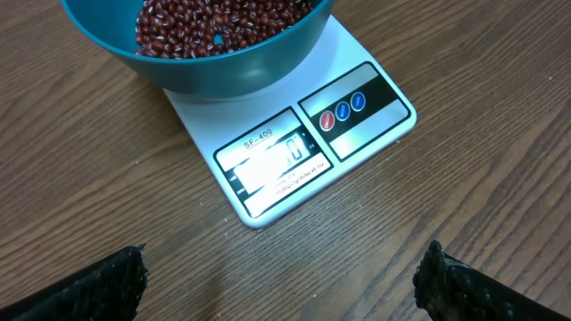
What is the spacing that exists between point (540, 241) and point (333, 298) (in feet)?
0.477

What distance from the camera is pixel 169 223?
21.1 cm

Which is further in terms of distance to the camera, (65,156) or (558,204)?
(65,156)

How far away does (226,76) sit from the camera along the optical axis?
0.502 feet

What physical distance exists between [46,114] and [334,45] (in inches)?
9.99

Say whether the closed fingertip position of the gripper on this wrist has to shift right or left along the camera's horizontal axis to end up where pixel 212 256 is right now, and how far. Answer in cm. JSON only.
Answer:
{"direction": "left", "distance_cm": 5.0}

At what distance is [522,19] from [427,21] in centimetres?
8.4

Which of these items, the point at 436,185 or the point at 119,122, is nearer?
the point at 436,185

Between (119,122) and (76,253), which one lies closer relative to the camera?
(76,253)

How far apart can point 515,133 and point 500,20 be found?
0.116 metres

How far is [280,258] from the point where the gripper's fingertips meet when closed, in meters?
0.108

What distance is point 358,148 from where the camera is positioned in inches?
8.20

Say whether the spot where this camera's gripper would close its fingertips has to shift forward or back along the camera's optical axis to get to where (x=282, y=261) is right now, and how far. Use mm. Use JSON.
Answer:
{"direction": "forward", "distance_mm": 102}

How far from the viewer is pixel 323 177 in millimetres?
202

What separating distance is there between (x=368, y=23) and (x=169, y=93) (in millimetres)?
188

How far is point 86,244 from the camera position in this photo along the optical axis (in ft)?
0.682

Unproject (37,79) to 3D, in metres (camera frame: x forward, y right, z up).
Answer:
(0.264, -0.229, 0.076)

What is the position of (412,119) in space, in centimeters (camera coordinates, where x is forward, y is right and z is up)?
(21.4, 9.4, 3.1)

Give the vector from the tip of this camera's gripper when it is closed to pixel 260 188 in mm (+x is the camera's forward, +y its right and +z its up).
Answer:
(104, -16, 15)

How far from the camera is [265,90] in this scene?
22.1 cm

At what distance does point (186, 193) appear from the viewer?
0.716ft

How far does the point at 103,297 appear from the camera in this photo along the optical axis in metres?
0.076

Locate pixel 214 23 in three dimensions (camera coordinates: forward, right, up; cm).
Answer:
(21.7, -5.4, 10.4)

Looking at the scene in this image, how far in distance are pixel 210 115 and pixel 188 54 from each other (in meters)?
0.045

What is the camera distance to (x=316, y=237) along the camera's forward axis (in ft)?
0.662
